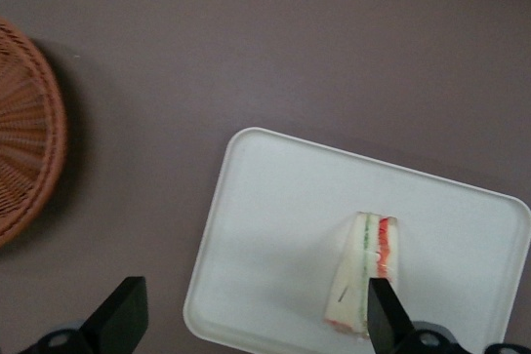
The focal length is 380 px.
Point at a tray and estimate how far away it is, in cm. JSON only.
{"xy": [266, 215], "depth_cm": 46.4}
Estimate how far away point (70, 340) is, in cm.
10.4
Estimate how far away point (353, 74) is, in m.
0.467
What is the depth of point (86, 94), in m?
0.475
